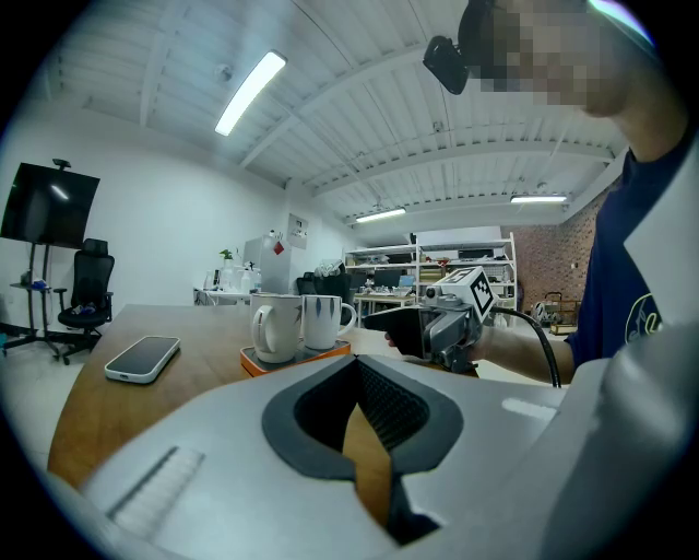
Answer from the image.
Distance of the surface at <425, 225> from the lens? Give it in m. 3.838 metres.
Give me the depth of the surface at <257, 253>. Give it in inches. 80.9 inches.
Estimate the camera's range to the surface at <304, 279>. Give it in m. 2.831 metres.
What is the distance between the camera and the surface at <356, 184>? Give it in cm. 302.0 centimetres.
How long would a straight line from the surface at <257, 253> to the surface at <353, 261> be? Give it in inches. 104.7 inches.
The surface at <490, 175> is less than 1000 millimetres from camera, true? No.
